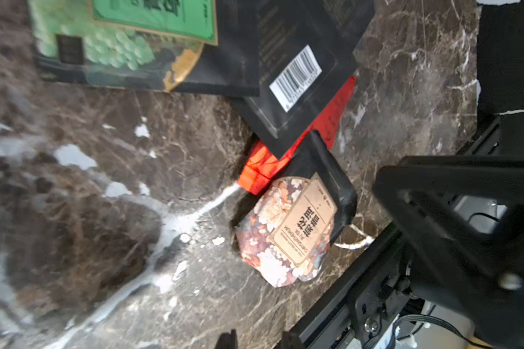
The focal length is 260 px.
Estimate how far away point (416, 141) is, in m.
0.268
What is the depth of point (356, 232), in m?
0.226
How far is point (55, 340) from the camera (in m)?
0.108
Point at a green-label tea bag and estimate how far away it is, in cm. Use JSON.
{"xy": [167, 5], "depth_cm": 10.7}
